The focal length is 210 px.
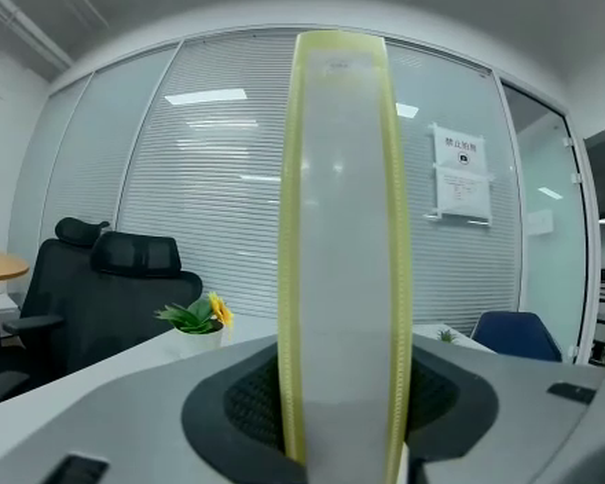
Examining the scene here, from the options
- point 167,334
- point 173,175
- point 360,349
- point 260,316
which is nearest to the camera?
point 360,349

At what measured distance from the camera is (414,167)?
2.726ft

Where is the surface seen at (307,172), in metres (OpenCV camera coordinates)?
(0.002, -0.028, 0.080)

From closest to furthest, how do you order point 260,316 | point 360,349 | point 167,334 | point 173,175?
point 360,349 → point 167,334 → point 260,316 → point 173,175

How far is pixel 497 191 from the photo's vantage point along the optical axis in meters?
0.780

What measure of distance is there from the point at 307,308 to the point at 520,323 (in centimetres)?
104.0

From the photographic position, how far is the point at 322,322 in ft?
0.245

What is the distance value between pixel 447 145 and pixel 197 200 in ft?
3.995

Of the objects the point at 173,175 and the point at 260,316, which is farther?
the point at 173,175

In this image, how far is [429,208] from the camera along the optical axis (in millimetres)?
811

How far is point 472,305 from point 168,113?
184.7cm

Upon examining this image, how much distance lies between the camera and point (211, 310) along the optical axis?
1.462 feet

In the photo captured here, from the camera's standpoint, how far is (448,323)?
76.4cm

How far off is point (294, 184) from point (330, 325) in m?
0.056

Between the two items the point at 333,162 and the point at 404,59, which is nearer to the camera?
the point at 333,162

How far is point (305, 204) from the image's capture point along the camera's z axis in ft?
0.261

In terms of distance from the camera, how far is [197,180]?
35.42 inches

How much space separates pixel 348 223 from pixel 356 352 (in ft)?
0.162

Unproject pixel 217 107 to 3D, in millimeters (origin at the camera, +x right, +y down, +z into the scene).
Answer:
(-449, -671, 928)

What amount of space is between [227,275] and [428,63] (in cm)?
161.2

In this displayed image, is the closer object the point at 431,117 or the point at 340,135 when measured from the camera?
the point at 340,135

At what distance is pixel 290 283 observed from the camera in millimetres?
79

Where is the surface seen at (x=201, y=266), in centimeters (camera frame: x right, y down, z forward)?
(-43.2, 10.4, 86.5)
